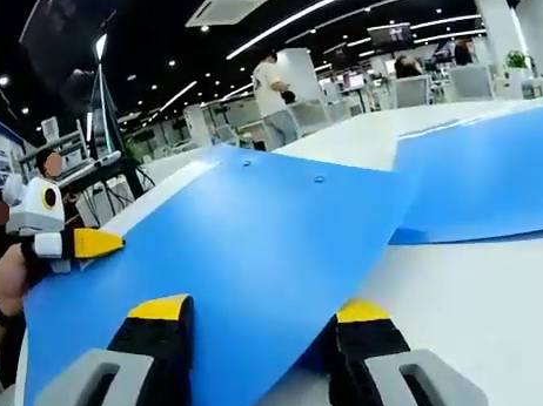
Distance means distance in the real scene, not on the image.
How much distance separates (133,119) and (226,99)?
2.236 metres

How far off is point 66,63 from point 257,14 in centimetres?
391.1

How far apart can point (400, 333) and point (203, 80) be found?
555.5cm

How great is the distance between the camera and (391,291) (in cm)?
12.9

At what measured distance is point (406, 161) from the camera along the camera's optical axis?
0.270m

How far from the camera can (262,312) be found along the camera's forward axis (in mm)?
112

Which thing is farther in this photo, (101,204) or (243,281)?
(101,204)

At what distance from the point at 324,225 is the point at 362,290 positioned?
4.7 centimetres

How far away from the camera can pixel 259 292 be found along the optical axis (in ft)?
0.406

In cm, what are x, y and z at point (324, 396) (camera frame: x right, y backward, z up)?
(2.5, -8.3, -8.5)

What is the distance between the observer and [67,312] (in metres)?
0.150

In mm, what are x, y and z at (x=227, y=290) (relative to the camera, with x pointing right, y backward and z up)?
(-24, -131, -49)

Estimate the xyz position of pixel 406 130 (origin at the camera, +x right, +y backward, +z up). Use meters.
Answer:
(0.309, -0.491, 0.159)

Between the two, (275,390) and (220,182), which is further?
(220,182)

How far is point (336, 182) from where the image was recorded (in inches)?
7.10

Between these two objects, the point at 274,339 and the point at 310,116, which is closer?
the point at 274,339

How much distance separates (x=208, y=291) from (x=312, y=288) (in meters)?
0.059

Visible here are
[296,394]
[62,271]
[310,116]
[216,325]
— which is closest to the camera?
[296,394]

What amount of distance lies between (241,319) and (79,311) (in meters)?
0.158

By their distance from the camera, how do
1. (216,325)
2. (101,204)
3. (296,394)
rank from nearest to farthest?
(296,394)
(216,325)
(101,204)

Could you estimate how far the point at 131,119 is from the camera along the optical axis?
15.774ft

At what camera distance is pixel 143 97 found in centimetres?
475.9

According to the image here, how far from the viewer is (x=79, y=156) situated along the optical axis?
11.280 ft
